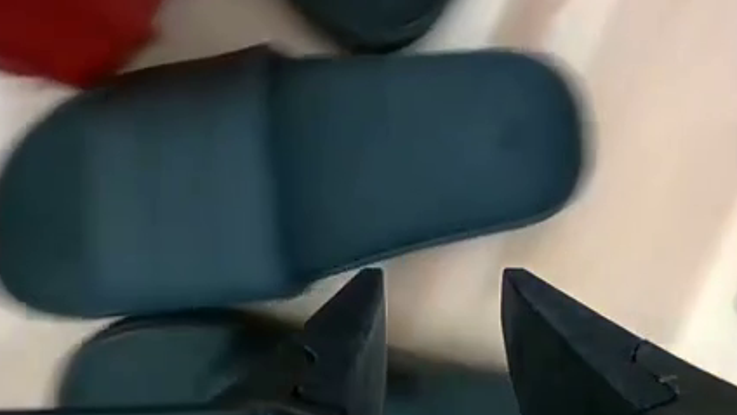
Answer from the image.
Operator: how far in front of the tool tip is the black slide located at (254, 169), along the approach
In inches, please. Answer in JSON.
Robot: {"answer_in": 3.3}
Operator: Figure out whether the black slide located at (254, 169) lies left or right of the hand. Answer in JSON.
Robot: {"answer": "left"}
